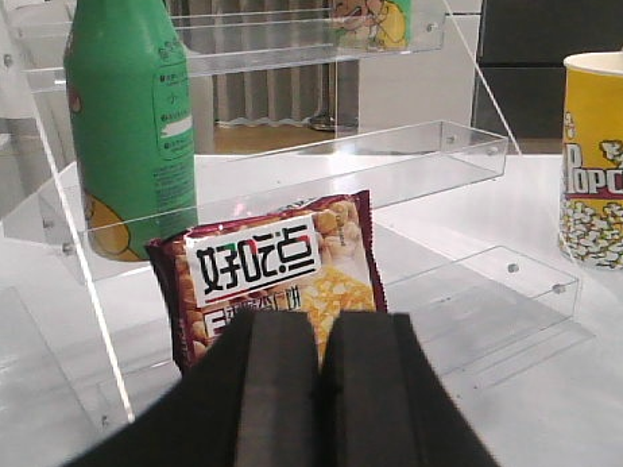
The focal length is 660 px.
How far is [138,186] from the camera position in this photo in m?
0.365

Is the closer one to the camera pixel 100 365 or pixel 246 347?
pixel 246 347

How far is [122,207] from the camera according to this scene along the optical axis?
14.50 inches

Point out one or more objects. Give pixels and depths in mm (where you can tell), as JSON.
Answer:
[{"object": "maroon-edged cracker packet", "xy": [277, 280], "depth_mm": 371}, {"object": "clear acrylic shelf", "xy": [297, 169]}, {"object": "green bottle", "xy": [130, 89], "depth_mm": 344}]

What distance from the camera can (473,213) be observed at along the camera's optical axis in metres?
0.718

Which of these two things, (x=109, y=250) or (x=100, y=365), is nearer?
(x=109, y=250)

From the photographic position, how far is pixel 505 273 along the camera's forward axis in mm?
587

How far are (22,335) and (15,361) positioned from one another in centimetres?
3.6

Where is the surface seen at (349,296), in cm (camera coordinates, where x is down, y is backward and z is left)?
(3.8, -40.1, -2.3)

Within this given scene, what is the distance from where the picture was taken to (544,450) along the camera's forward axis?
0.380 m

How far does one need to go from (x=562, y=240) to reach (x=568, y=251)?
14 mm

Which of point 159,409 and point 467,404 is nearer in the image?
point 159,409

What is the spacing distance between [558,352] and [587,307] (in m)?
0.079

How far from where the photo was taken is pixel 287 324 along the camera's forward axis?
0.112m

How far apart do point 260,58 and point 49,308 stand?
0.264 m

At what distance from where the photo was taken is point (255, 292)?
36.4 cm

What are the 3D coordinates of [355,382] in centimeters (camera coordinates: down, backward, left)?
(2.1, -9.2, -0.6)

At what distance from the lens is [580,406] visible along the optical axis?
1.363 ft
